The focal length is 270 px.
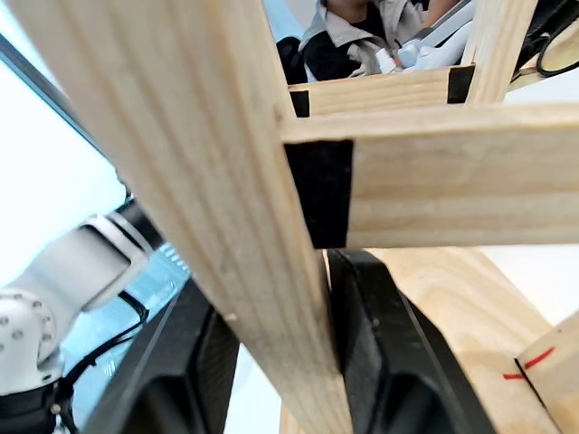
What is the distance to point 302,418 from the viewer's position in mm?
99

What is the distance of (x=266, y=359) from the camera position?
73 millimetres

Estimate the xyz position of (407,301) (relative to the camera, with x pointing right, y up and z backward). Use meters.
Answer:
(0.027, -0.015, -0.062)

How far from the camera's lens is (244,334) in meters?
0.07

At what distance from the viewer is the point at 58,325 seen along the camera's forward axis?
0.22 meters

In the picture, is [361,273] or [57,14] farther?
[361,273]

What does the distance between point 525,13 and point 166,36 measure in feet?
0.67

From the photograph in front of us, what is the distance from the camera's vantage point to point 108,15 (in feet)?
0.12

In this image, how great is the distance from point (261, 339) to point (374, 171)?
4.7 cm

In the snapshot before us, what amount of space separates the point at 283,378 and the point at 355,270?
0.127 ft

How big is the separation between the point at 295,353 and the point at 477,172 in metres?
0.06

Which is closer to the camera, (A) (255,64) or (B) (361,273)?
(A) (255,64)

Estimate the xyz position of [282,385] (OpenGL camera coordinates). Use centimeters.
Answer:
(-0.2, -4.5, -8.2)

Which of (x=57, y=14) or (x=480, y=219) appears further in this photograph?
(x=480, y=219)

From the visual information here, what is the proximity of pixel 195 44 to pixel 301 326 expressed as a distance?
0.184 ft

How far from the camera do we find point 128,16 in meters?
0.04

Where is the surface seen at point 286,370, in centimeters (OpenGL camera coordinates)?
(-0.1, -3.8, -7.6)

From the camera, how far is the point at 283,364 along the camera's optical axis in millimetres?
74

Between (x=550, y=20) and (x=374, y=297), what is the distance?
0.60m

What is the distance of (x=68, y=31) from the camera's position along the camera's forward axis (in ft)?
0.12

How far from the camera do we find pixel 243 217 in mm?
52
